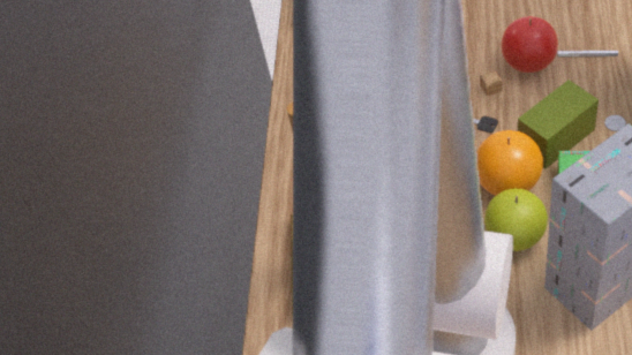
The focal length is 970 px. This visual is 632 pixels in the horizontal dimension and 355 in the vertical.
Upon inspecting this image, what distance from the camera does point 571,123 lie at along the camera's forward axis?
3.385ft

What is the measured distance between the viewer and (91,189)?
0.789 m

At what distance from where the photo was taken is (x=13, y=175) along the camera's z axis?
657mm

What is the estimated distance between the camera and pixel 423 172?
43.7 centimetres

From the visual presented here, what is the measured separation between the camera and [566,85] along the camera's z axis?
1.060m

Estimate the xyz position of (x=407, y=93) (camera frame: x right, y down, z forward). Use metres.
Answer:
(0.040, -0.036, 0.422)

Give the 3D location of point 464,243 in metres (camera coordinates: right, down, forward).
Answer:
(0.108, 0.048, 0.705)

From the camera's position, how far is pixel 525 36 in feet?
3.623

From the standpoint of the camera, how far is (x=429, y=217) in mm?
446

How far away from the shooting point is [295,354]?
1.530 feet

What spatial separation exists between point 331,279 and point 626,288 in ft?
1.840

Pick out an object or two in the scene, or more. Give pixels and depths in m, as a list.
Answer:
- block (559, 120): 1.031 m
